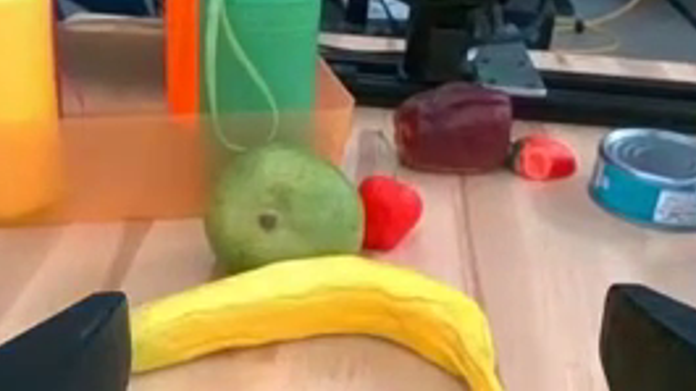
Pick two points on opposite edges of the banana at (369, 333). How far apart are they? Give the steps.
True size ≈ 15.1 cm
Opposite edges: (158, 299), (495, 354)
Size in pixels = √((495 − 158)² + (354 − 299)²) = 341 px
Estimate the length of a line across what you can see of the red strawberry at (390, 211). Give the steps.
True size ≈ 4.0 cm
Opposite edges: (390, 177), (390, 247)
Size in pixels = 247 − 177 = 70 px
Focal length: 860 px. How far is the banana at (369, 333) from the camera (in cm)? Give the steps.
Distance = focal length × true size / size in pixels = 860 × 15.1 / 341 = 38.1 cm
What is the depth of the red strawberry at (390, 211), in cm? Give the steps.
Distance = focal length × true size / size in pixels = 860 × 4.0 / 70 = 49.1 cm
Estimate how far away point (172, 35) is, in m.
0.559
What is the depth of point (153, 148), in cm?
47.9
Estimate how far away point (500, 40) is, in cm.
73.6
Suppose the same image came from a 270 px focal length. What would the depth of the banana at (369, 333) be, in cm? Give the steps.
Distance = focal length × true size / size in pixels = 270 × 15.1 / 341 = 12.0 cm
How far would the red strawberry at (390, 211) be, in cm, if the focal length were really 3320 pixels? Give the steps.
Distance = focal length × true size / size in pixels = 3320 × 4.0 / 70 = 189.7 cm
